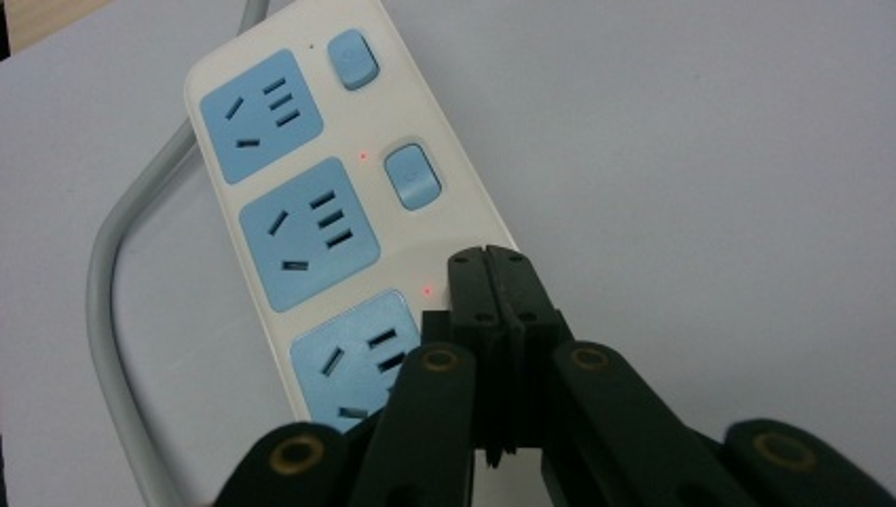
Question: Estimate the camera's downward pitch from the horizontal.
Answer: 72 degrees

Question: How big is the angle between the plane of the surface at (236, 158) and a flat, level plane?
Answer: 1 degree

